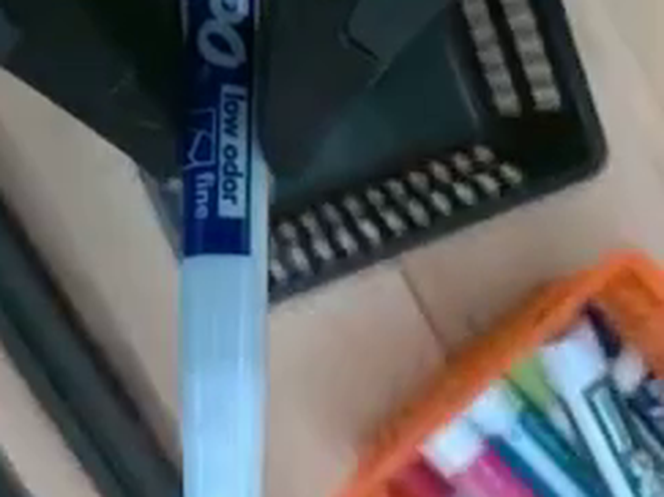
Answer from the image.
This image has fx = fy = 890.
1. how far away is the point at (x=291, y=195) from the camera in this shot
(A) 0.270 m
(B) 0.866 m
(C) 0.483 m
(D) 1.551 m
A
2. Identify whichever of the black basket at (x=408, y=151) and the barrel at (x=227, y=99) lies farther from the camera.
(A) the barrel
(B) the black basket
B
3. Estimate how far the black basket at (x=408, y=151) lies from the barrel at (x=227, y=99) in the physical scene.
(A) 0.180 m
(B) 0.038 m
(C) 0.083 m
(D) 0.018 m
A
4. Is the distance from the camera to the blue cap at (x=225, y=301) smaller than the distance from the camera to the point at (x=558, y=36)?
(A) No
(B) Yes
B
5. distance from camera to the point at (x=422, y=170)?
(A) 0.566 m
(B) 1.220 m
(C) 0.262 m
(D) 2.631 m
C
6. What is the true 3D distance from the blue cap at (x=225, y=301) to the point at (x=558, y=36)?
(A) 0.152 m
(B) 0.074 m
A
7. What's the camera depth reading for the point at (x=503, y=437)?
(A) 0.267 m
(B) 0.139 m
A
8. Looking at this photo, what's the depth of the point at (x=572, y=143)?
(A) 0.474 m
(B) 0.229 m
B
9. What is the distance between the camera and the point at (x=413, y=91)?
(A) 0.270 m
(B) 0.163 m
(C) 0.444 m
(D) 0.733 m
A
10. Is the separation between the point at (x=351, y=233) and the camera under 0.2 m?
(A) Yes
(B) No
B
